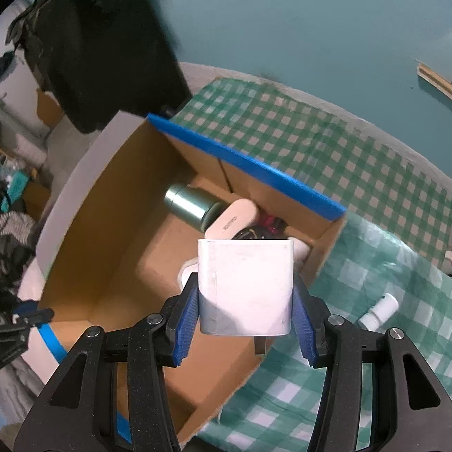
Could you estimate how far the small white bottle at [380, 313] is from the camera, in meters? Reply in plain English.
Looks like 0.198 metres.
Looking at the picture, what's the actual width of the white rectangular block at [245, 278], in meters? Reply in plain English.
0.045 metres
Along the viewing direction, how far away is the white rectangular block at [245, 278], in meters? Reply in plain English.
Approximately 0.099 metres.
